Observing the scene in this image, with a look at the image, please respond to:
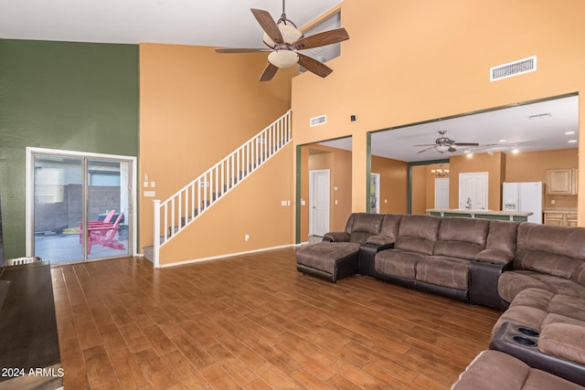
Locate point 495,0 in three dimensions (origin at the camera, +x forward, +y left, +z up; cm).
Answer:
(381, -281, 269)

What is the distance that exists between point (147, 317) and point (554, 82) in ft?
18.2

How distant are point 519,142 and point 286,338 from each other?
852cm

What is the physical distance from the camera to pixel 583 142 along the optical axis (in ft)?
10.7

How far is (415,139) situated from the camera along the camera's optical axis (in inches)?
294

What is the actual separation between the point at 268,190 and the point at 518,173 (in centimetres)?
850

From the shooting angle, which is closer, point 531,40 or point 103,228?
point 531,40

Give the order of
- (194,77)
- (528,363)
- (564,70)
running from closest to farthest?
1. (528,363)
2. (564,70)
3. (194,77)

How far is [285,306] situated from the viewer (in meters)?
3.35

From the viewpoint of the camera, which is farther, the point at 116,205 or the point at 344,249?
the point at 116,205

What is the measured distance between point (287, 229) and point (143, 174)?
356cm

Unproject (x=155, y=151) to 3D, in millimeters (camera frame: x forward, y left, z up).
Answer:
(6203, 3074, 987)

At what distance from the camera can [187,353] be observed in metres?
2.37

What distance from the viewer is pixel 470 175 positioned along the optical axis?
9.50 metres

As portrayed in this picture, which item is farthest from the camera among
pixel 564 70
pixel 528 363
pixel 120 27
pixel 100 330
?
pixel 120 27

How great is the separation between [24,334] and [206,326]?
6.48 feet

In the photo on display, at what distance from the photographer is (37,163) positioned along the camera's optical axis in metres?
5.09

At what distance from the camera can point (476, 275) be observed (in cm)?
329

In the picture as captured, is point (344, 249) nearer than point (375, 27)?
Yes

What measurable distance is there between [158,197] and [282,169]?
9.78ft

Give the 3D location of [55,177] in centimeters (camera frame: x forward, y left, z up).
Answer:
(525, 451, 33)

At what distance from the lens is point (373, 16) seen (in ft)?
17.3

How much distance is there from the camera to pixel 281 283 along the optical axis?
419cm
